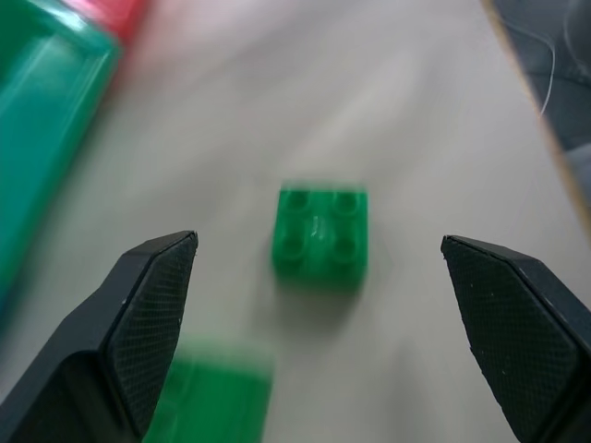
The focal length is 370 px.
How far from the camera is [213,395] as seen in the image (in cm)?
10.3

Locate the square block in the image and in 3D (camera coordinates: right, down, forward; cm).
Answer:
[319, 234], at (0.9, 0.4, 13.3)

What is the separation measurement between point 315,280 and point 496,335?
65 mm

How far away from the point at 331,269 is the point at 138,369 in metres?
0.075

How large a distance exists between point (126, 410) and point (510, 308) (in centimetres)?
7.4

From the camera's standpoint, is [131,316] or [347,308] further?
[347,308]

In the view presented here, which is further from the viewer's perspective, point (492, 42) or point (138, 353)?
point (492, 42)

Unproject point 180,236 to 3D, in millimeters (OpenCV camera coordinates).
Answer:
(-29, 4, 92)

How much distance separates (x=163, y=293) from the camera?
3.02 inches

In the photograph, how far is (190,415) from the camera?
3.88 inches

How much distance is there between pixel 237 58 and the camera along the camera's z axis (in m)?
0.214

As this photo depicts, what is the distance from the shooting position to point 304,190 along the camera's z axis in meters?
0.143

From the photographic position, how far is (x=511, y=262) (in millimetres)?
75

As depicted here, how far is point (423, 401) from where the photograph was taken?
0.362ft

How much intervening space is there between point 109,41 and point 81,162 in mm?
69

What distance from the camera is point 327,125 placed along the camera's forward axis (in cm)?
17.9

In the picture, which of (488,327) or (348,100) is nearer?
(488,327)

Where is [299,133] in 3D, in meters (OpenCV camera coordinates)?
(0.002, -0.044, 0.179)
